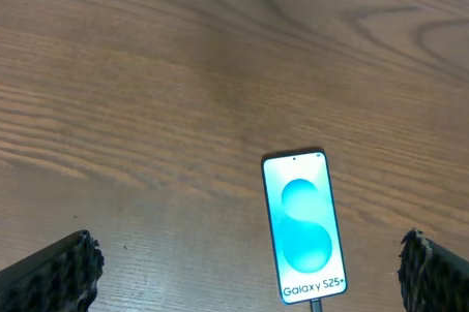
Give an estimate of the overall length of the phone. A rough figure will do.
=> Roughly 16 cm at its longest.
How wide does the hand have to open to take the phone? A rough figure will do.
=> The phone: about 7 cm.
